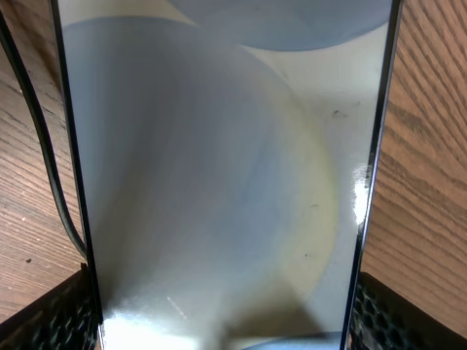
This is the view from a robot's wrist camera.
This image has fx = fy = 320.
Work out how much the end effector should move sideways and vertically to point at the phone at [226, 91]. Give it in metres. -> right by 0.001 metres; up by 0.058 metres
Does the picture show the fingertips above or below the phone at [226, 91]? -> below
